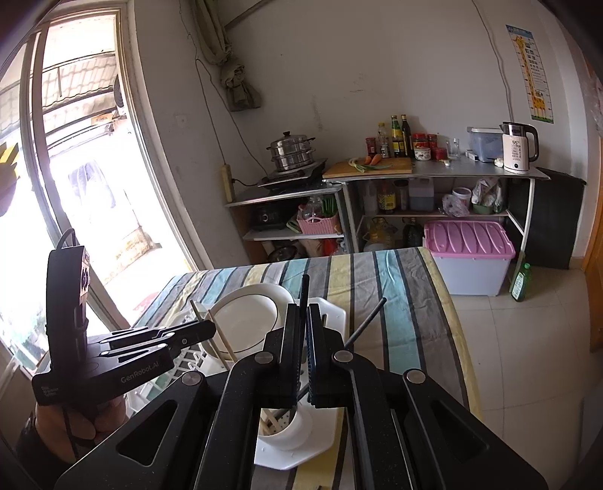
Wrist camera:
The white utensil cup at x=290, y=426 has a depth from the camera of 17.7 centimeters.
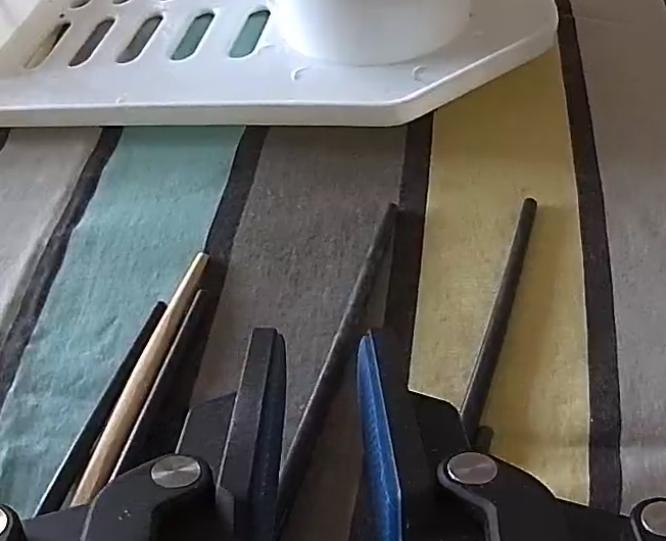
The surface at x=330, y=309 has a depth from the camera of 15.7 centimeters.
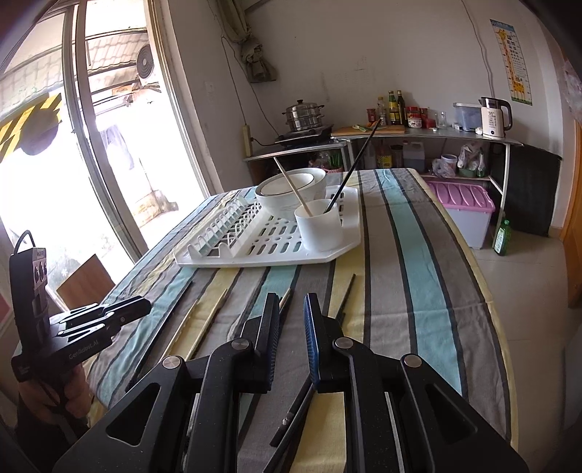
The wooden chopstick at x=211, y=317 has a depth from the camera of 29.1 centimeters.
